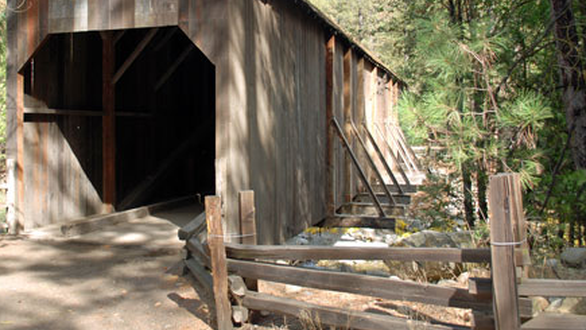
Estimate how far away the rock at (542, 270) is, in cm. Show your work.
Opposite edges: (527, 269), (559, 269)
Real size ~ 28.5 cm
Size in the image = 559 - 527 = 32 px
Focal length ~ 560 px
Distance from the camera = focal length * real size / size in the image = 560 * 28.5 / 32 = 498.8 cm
